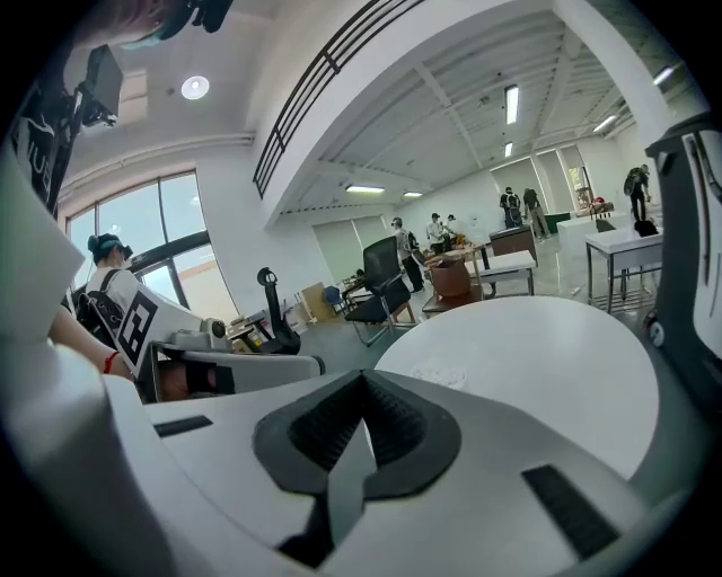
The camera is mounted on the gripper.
Relative to the camera, is the spot at pixel (327, 251) farther off than the container located at (448, 373)?
Answer:
Yes
